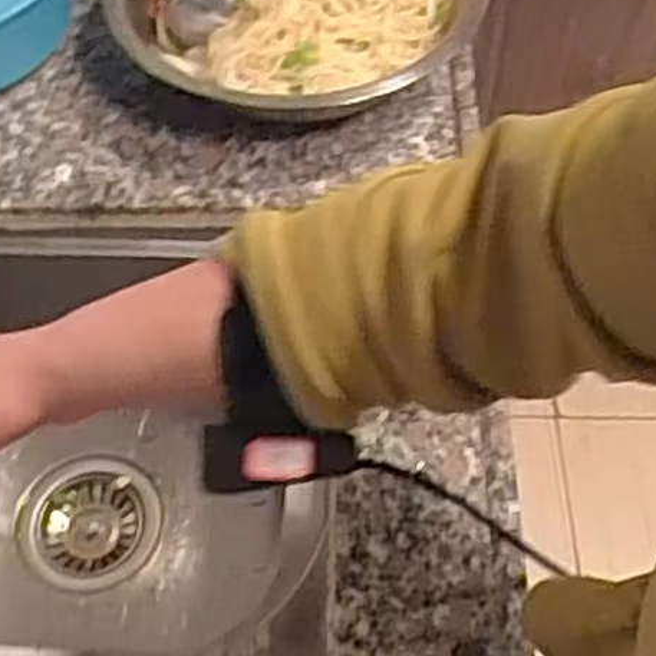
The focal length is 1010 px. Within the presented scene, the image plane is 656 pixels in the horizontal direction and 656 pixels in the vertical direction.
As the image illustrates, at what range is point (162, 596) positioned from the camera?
0.731m

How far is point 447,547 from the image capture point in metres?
0.560

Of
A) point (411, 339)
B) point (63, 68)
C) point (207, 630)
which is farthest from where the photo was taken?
point (63, 68)

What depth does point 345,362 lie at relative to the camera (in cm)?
41.4

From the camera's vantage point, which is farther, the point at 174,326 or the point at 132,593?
the point at 132,593

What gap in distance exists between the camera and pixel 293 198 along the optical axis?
28.17 inches

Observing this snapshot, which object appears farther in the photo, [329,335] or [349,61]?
[349,61]

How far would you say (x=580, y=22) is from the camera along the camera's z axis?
1.238m

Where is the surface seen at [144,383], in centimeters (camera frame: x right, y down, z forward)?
(-8.3, 2.5, 44.8)

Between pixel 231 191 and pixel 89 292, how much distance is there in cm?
13.7

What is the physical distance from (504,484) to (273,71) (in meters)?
0.329

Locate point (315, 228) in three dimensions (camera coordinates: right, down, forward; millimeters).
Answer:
(-6, -41, 419)

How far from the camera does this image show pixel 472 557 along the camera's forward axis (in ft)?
1.825

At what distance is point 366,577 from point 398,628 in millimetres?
32

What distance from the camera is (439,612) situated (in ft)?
1.771

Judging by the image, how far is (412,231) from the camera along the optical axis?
40.0 centimetres

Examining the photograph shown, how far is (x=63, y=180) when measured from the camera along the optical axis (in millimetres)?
724

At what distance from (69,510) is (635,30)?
922 millimetres

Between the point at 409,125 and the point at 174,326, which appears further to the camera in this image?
the point at 409,125

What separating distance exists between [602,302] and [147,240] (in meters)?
0.434

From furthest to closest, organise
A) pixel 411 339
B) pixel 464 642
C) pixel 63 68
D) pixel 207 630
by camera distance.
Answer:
pixel 63 68, pixel 207 630, pixel 464 642, pixel 411 339

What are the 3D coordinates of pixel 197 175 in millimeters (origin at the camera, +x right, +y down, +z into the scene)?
(-96, -111, 727)

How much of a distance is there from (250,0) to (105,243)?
0.208m
